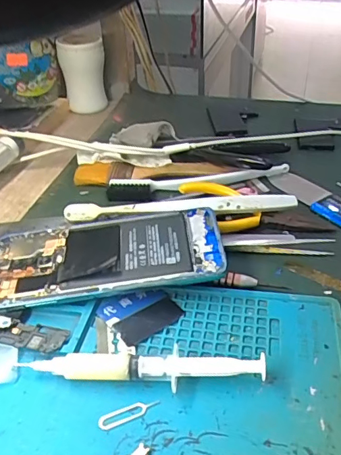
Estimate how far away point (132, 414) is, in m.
0.245
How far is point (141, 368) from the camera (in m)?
0.255
